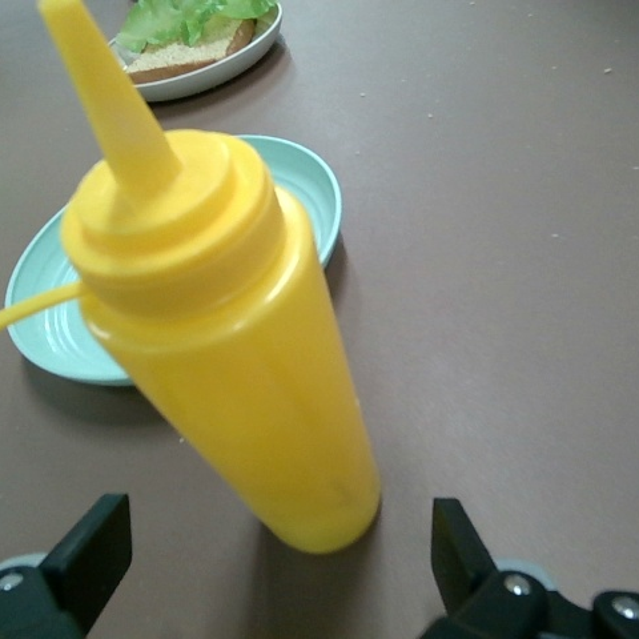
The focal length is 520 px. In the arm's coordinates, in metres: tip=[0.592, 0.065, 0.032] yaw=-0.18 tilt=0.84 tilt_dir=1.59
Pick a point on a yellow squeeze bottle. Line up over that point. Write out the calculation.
Yellow squeeze bottle: at (193, 253)
Where the gripper would land: (286, 509)
Error right in the picture ≈ 0.017 m, ignoring height (the point only appears left of the landing spot because of the viewpoint)
Error up in the picture ≈ -0.002 m
Picture right, in the arm's axes = (cos(yaw), sin(yaw)) = (cos(-0.18), sin(-0.18)) = (0.984, -0.179)
Picture up, in the arm's axes = (-sin(yaw), cos(yaw)) = (0.179, 0.984)
Move = error right × picture right + error up × picture up = 0.017 × (0.984, -0.179) + (-0.002) × (0.179, 0.984) = (0.016, -0.005) m
Goal = tip + move = (0.592, 0.065) + (0.016, -0.005) = (0.608, 0.060) m
Distance to move = √(0.016² + (-0.005)²) = 0.017 m
Lined up before the move (within 0.02 m)? 0.017 < 0.02, so yes
